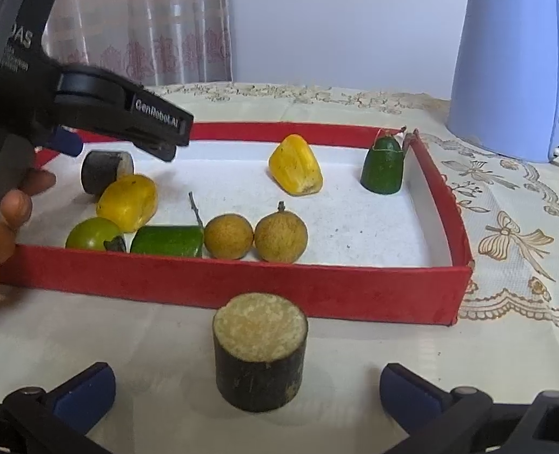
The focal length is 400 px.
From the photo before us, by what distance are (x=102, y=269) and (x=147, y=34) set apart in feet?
3.88

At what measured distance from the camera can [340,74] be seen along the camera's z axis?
46.72 inches

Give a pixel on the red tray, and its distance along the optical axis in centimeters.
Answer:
[238, 282], 17.4 centimeters

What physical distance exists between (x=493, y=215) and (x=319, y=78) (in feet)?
3.47

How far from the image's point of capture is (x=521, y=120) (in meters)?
0.38

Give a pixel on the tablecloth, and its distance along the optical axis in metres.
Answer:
(530, 228), 0.264 metres

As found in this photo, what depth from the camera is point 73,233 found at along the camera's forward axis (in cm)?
19.3

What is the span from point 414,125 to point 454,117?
0.175 feet

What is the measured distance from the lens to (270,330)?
136mm

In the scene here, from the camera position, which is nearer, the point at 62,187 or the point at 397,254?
the point at 397,254

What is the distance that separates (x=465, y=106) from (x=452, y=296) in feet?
1.13

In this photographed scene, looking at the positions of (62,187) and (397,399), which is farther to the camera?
(62,187)

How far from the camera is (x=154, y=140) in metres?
0.21

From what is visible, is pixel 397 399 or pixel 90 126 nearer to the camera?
pixel 397 399

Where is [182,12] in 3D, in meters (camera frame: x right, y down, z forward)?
(-0.303, -0.722, 1.181)

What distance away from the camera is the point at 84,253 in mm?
173

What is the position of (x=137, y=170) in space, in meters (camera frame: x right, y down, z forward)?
(-0.122, -0.051, 0.331)

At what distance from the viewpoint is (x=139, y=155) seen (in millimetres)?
346

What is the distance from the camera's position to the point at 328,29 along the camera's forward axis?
1135 mm
